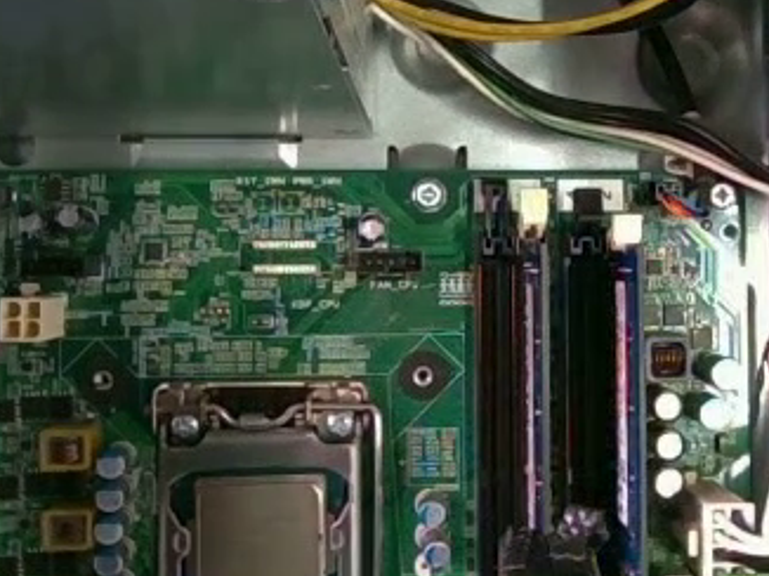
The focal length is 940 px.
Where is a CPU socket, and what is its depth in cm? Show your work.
Pixel: (270, 468)
Opposite edges: (162, 529), (376, 523)
Size in the image = √((376 − 162)² + (529 − 523)²) = 214 px
Real size ≈ 4.9 cm
Depth = focal length × real size / size in the image = 940 × 4.9 / 214 = 21.5 cm
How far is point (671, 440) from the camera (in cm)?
21.9
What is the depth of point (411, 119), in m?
0.239
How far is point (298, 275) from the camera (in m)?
0.226
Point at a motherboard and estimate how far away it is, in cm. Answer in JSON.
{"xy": [93, 440], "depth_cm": 21.4}
